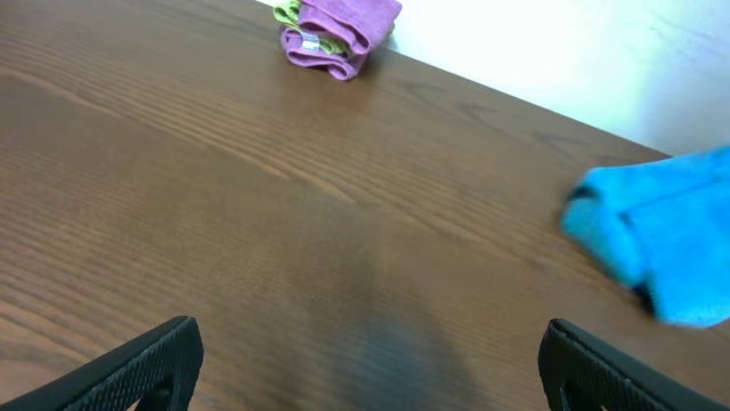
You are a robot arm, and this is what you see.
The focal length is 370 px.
The z-distance from the camera to the spot at (349, 363) is 23 cm.
Ranking the spot at (468, 315) and the spot at (437, 66) by depth, the farther comes out as the spot at (437, 66).
The spot at (32, 297) and the spot at (437, 66) sit about 55 cm from each other.
